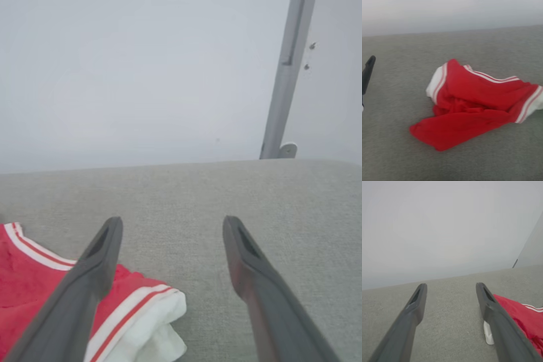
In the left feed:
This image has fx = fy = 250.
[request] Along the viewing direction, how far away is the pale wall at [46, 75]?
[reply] 45.4 cm
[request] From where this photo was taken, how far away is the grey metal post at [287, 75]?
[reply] 55.4 cm
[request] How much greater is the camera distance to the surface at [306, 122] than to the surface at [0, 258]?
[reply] 38.9 cm
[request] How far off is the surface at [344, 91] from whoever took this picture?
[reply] 58.6 cm
